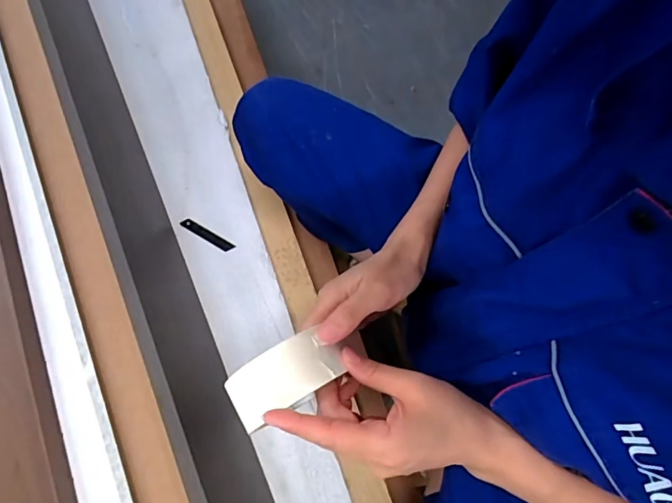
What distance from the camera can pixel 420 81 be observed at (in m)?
1.037

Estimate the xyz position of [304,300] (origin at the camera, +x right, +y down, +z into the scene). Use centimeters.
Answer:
(-5.0, 7.9, 70.5)

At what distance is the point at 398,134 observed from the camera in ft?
1.813

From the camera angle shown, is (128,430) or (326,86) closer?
(128,430)

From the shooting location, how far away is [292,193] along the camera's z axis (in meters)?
0.593

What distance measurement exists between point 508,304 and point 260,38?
90.4 cm

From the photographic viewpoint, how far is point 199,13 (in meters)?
0.872

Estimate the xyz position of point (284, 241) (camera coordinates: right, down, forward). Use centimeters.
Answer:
(-8.6, -1.7, 74.1)

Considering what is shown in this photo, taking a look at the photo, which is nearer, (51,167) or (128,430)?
(128,430)

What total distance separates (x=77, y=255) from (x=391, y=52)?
0.879 meters

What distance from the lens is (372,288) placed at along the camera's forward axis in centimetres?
31.8

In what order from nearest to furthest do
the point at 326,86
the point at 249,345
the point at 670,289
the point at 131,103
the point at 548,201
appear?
the point at 670,289
the point at 548,201
the point at 249,345
the point at 131,103
the point at 326,86

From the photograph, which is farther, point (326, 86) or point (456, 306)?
point (326, 86)

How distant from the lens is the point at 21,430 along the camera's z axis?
610 mm

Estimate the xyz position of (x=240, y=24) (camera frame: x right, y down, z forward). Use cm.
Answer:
(-18.9, -44.8, 86.8)

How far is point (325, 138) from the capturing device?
550 mm

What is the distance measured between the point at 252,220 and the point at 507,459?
540 mm

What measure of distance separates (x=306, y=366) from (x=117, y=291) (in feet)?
0.731

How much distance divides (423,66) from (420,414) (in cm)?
95.8

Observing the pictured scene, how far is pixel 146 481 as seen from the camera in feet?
1.207

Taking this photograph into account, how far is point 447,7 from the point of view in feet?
3.654

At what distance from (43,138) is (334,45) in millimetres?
746

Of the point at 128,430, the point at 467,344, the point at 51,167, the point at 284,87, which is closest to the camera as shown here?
the point at 467,344
